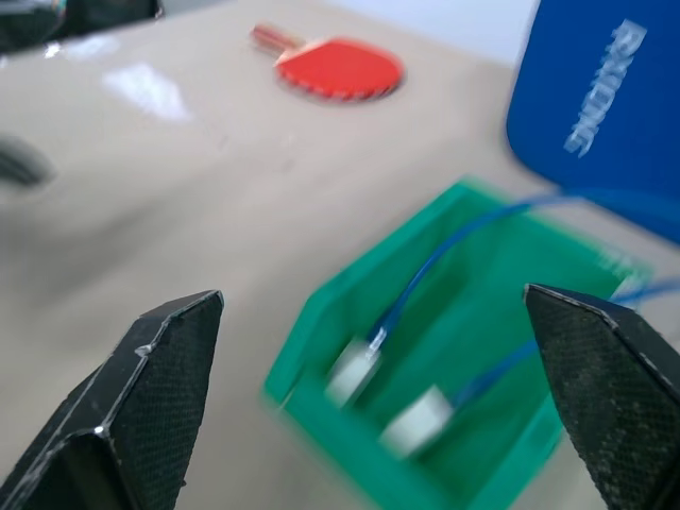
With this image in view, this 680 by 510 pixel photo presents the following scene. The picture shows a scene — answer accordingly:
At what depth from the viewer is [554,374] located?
8.9 centimetres

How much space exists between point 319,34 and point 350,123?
26.6 centimetres

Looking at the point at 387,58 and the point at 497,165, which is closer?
the point at 497,165

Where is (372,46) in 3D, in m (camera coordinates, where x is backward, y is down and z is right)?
(-0.601, -0.300, 0.055)

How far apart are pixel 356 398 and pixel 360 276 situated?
0.213ft

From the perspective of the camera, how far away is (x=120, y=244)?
0.32m

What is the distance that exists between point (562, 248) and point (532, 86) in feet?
0.65

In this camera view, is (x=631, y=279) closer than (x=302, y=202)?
Yes

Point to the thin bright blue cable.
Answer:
(442, 250)

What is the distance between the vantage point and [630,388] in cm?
6.6

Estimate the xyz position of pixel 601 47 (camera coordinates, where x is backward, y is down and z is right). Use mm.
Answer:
(-313, -156, 202)

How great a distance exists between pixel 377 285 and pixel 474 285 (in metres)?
0.09

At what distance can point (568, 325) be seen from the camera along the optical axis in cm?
8.3

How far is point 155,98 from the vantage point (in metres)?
0.49

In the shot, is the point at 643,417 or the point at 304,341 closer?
the point at 643,417

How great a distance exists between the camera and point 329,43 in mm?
581

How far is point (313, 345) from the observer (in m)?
0.20

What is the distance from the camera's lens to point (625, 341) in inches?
2.65
